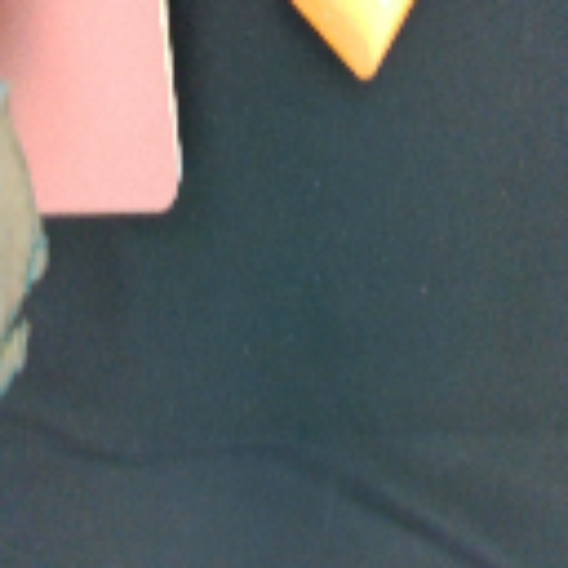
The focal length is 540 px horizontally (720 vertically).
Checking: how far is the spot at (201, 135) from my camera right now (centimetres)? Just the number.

23.5

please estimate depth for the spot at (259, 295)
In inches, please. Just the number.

10.3

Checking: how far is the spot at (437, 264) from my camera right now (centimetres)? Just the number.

25.8

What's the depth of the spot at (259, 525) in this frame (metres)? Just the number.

0.317

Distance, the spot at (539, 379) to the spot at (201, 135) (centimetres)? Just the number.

19.4

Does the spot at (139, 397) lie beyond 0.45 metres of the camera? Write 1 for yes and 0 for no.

0

